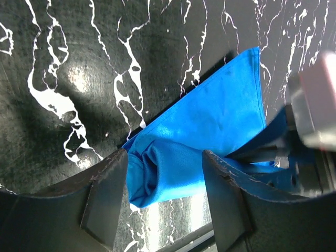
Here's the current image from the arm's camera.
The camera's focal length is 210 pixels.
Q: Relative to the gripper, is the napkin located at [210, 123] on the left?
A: nope
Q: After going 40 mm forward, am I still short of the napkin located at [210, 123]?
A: yep
